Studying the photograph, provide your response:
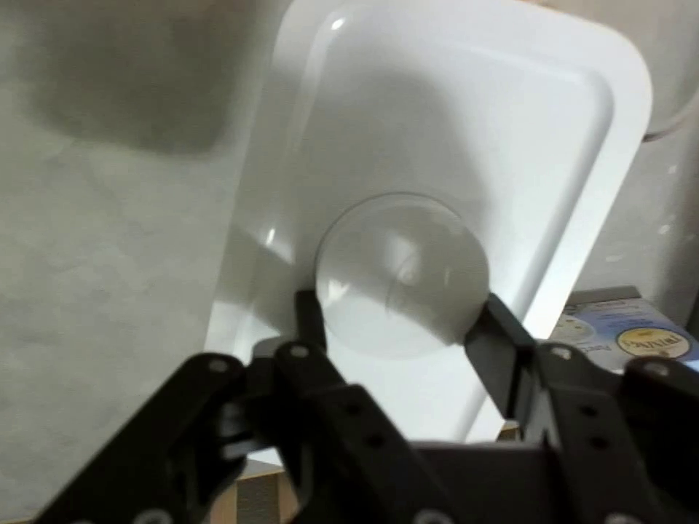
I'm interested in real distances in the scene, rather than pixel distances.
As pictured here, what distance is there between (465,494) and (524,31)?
12.1 centimetres

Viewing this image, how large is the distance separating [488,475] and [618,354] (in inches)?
14.29

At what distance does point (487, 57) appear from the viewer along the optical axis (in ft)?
0.496

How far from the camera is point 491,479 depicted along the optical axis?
0.090 m

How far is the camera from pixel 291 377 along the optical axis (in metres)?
0.113

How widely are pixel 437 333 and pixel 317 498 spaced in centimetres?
9.1

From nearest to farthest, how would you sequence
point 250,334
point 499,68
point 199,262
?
1. point 499,68
2. point 250,334
3. point 199,262

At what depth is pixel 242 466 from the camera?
11.8cm

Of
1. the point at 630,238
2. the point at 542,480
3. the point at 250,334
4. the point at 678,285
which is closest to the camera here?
the point at 542,480

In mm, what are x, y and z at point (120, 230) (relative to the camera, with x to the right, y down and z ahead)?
(-158, -22, 357)

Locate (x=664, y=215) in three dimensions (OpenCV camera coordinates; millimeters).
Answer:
(246, -37, 444)

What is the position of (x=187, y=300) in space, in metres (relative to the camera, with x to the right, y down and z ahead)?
(-0.123, 0.029, 0.397)

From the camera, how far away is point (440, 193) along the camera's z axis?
0.167m

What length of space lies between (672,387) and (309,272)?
3.98 inches

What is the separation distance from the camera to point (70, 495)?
7.8 cm

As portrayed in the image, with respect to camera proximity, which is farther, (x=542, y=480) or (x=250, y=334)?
(x=250, y=334)

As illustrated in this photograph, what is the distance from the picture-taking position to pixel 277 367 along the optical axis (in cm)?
11.7

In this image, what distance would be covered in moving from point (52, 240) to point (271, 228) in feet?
0.840

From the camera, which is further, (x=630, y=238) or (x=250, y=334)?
(x=630, y=238)

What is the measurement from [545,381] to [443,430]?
0.100 metres

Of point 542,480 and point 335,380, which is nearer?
point 542,480

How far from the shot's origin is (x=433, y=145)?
0.528 ft

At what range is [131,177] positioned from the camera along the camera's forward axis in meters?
0.339
